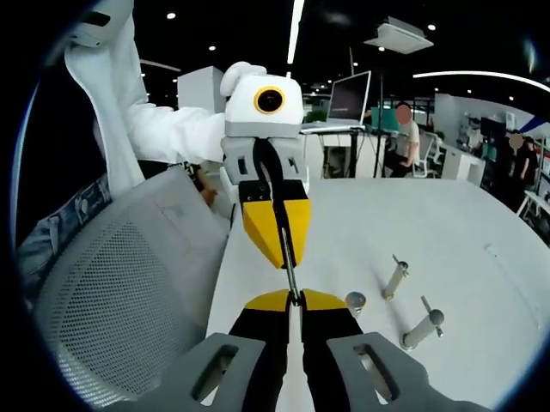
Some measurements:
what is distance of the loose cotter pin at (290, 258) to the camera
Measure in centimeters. 11.3 centimeters.
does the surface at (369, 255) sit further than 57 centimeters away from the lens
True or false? False.
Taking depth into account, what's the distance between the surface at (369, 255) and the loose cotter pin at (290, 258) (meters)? 0.220 meters.
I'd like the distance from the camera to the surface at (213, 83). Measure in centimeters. 321.4 centimeters.
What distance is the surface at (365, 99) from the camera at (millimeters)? 546 millimeters.
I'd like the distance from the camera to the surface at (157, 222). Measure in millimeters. 210 millimeters.
